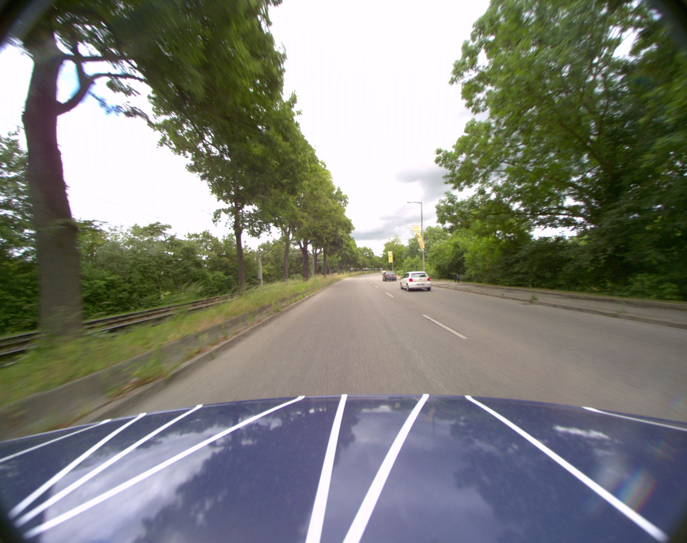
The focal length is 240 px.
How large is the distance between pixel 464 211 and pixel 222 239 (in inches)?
1341

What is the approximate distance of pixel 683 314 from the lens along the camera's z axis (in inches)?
266

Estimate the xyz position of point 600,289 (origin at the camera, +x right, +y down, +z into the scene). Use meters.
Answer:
(12.26, 0.75, 11.58)

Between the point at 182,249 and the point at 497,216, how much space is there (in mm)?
28653

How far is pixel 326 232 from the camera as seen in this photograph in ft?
78.5

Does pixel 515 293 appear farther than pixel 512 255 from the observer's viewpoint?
No

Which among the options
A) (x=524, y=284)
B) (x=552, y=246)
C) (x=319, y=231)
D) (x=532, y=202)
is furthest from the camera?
(x=319, y=231)

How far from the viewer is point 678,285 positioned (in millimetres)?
9215

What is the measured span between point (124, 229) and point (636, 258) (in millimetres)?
31266

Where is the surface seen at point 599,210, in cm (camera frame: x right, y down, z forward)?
(1243, -311, 1175)

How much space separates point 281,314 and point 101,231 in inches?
217

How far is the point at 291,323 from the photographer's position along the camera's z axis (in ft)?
26.3

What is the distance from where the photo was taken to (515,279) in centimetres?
1652

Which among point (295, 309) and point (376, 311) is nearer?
point (376, 311)

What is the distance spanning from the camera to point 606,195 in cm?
1160

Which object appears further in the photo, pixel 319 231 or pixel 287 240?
pixel 319 231

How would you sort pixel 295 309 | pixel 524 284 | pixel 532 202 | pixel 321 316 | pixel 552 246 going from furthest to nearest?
pixel 524 284, pixel 532 202, pixel 552 246, pixel 295 309, pixel 321 316

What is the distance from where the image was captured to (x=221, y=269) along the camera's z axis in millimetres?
33744

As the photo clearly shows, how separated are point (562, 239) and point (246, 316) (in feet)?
59.2

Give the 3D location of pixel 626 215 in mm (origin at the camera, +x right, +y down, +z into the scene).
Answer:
(11219, -2331, 9616)

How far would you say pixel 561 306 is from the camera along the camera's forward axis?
8.57 meters

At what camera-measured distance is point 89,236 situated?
481 cm

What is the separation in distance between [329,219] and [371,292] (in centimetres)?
918
